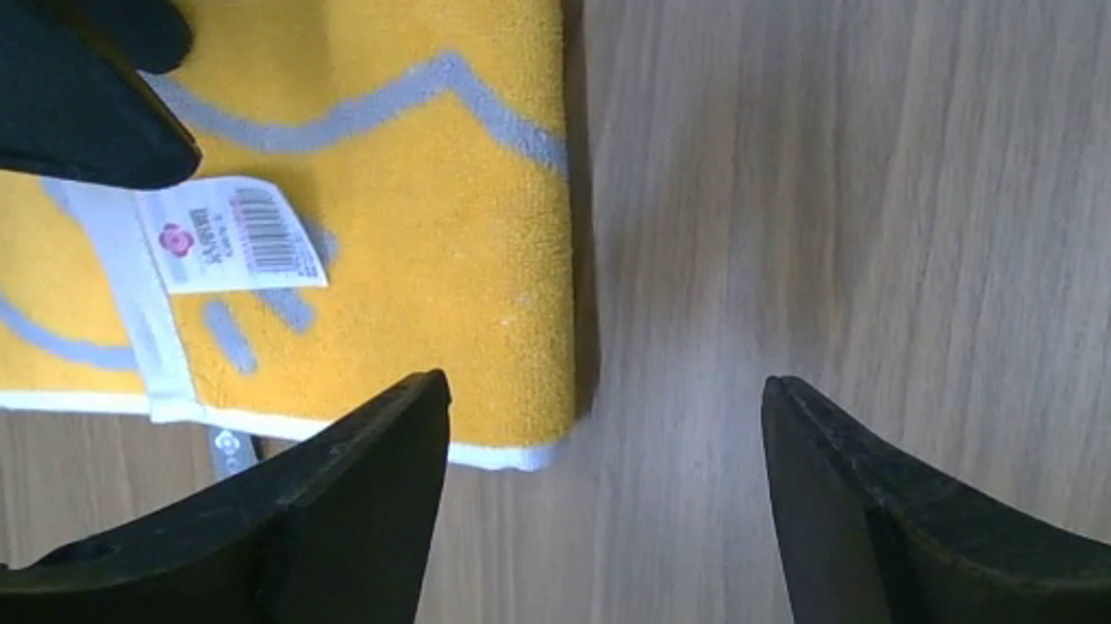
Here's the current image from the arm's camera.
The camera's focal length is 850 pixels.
Operator: The white label @ column 227, row 231 is how far from the yellow towel @ column 385, row 88, in cm? No need to be exact.
Robot: approximately 6 cm
Operator: need width of the white label @ column 227, row 231
I need it in cm. No need to be exact.
Robot: approximately 3 cm
Operator: Estimate depth: the yellow towel. I need it in cm. No need to be exact.
Robot: approximately 20 cm
